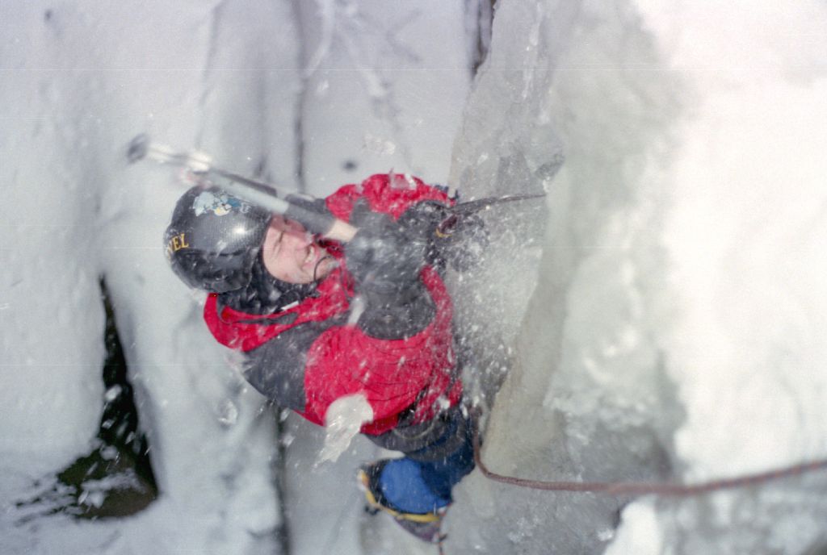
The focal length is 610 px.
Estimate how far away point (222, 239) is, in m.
1.317
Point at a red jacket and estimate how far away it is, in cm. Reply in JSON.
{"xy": [346, 343], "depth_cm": 134.9}
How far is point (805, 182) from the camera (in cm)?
82.2
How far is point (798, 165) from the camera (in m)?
0.831
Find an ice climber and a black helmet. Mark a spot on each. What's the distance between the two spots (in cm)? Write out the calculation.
Ice climber: pixel (343, 323), depth: about 144.4 cm
Black helmet: pixel (214, 239), depth: about 132.1 cm
Difference across the image: about 32.6 cm
Depth difference = 144.4 - 132.1 = 12.3 cm
Total distance = sqrt(difference across the image^2 + depth difference^2) = sqrt(32.6^2 + 12.3^2) = 34.8 cm
